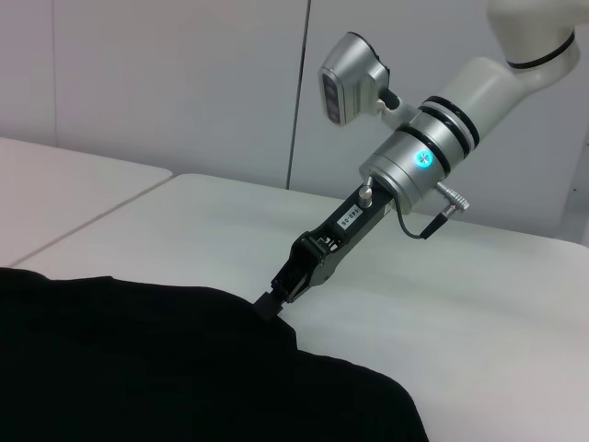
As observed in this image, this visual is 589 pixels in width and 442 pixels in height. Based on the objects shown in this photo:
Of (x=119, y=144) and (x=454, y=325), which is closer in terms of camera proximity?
(x=454, y=325)

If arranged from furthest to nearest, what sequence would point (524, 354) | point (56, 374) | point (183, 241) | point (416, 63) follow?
1. point (416, 63)
2. point (183, 241)
3. point (524, 354)
4. point (56, 374)

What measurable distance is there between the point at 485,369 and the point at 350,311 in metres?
0.121

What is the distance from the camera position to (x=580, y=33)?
2.302ft

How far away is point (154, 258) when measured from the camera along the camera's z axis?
0.559 meters

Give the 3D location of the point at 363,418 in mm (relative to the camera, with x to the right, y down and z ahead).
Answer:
(46, 119, 345)

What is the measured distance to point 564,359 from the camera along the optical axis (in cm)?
46.7

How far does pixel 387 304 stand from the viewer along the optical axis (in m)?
0.523

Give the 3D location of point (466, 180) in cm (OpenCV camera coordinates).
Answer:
(24.9, -6.1, 79.0)

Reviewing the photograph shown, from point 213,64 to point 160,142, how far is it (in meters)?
0.147

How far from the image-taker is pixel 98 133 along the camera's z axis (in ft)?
2.878

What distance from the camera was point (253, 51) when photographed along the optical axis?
0.788m

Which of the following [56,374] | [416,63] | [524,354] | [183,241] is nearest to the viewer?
[56,374]

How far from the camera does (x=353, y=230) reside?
413 millimetres

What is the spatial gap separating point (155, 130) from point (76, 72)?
5.63 inches

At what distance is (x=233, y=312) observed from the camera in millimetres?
447

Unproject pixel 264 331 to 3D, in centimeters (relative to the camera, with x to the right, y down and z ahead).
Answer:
(-1.8, 8.2, 43.0)

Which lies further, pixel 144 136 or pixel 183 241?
pixel 144 136

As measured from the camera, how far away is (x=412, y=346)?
46.0cm

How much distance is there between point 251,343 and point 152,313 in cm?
8.5

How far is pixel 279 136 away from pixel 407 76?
7.80 inches

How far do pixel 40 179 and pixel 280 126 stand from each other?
331mm

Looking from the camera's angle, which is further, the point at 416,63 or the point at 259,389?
the point at 416,63
